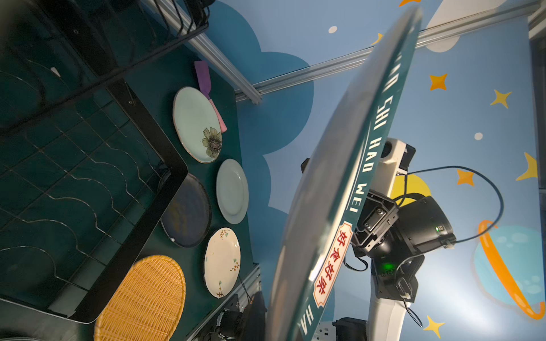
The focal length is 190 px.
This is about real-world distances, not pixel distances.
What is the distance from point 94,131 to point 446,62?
3.193ft

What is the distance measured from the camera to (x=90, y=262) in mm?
296

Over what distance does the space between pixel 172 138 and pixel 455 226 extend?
0.912 meters

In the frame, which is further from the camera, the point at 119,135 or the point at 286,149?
the point at 286,149

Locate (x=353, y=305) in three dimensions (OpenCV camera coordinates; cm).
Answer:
(33.2, 42.9, 75.5)

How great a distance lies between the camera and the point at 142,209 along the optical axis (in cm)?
38.1

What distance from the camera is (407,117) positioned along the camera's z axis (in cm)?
67.7

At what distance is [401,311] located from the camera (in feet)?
1.076

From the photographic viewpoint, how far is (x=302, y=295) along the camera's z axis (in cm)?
7.0

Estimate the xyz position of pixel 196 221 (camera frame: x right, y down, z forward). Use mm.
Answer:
(-195, 82, 519)

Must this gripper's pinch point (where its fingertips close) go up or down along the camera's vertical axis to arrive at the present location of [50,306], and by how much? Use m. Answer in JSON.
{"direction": "down", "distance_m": 0.093}

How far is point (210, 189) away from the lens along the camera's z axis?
23.56 inches

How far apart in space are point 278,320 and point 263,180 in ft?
2.620

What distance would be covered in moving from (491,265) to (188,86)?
107.1 centimetres

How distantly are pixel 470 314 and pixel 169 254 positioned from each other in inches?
37.81

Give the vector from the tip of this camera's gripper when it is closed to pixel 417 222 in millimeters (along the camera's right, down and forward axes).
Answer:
(216, -5, 184)

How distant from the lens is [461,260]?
64.0cm

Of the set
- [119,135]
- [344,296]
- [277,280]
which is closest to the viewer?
[277,280]

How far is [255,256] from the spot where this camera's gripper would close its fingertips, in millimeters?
839

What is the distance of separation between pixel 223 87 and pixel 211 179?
34.6 centimetres

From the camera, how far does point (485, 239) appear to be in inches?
24.32

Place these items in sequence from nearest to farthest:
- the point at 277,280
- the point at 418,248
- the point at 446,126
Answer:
the point at 277,280
the point at 418,248
the point at 446,126

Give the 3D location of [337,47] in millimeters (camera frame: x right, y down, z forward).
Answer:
(236, -453, 658)

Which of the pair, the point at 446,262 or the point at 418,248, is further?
the point at 446,262

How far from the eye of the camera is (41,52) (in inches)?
10.39

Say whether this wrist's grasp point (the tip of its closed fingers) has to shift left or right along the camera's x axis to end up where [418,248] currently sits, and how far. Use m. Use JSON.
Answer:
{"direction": "right", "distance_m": 0.217}

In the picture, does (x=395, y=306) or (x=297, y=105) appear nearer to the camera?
(x=395, y=306)
